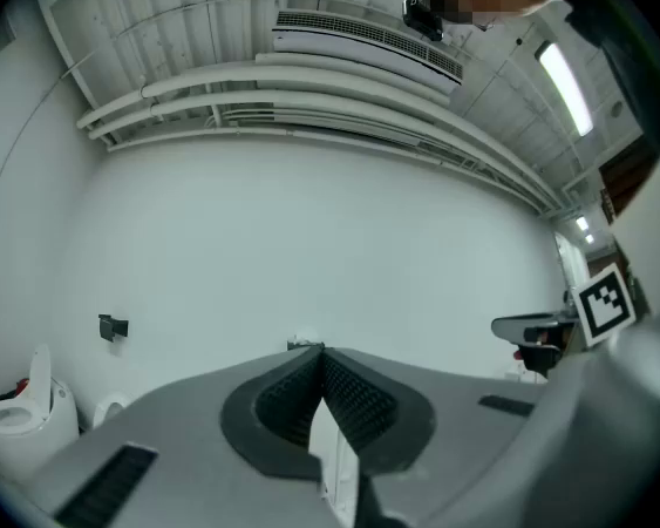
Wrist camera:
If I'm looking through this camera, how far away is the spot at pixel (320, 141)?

about 121.5 centimetres

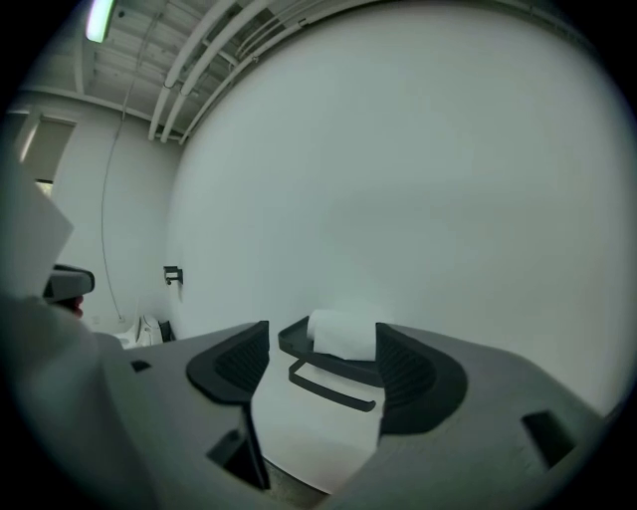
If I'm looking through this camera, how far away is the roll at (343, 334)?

about 17.9 centimetres

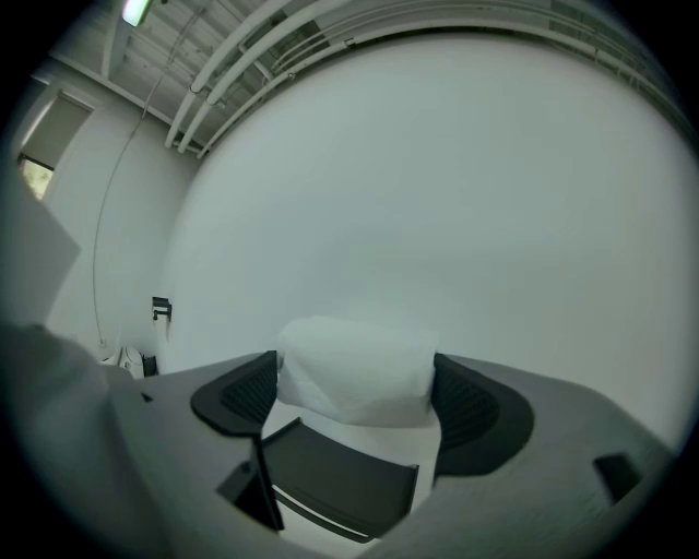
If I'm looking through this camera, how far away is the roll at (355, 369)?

about 8.4 centimetres

